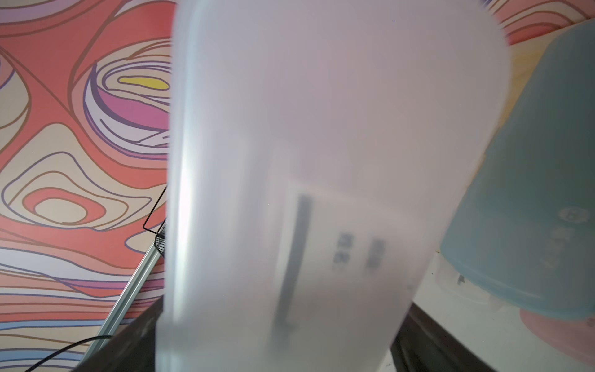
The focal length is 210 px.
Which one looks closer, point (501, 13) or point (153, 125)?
point (501, 13)

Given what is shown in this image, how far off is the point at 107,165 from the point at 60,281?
261 mm

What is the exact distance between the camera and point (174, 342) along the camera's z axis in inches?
3.25

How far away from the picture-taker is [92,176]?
1.511 ft

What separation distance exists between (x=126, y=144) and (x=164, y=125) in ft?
0.295

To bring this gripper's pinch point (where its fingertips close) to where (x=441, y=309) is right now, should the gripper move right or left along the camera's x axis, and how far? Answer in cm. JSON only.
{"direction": "right", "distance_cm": 24.5}

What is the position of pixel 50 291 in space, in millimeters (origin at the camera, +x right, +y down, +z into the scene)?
(-525, 219, 459)

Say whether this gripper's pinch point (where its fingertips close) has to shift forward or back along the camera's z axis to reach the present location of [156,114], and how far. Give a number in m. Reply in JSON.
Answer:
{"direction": "forward", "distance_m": 0.395}

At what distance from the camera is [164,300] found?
8.3cm

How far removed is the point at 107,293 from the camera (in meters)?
0.490

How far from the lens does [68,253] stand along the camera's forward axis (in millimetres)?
461

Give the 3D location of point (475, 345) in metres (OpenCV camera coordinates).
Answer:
(0.258, 0.204, 0.285)

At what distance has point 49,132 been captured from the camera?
42.6 centimetres

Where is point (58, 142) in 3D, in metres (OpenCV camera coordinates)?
(-0.478, -0.084, 0.433)

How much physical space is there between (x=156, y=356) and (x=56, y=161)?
57.5 cm

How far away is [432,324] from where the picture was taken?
0.241 ft

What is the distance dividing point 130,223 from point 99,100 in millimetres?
261

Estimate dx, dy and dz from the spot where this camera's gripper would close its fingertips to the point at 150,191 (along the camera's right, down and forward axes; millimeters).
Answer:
(-331, -37, 406)

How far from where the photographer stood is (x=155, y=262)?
507 millimetres

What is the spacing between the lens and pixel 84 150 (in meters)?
0.450

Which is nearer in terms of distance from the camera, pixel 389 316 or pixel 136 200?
pixel 389 316

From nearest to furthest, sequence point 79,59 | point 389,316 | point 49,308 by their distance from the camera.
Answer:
1. point 389,316
2. point 79,59
3. point 49,308

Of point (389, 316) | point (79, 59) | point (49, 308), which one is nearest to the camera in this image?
point (389, 316)

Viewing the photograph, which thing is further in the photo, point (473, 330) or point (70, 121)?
point (70, 121)

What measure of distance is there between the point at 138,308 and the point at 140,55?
1.862 feet

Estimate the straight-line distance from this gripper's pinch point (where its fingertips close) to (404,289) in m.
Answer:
0.061

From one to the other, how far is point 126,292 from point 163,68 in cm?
49.7
